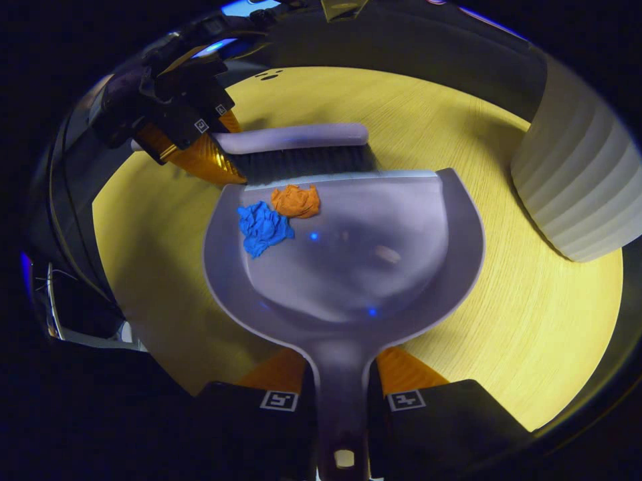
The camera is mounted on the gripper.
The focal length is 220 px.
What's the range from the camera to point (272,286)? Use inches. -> about 6.3 in
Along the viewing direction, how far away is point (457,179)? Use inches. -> about 5.4 in
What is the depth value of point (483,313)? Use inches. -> about 4.6 in
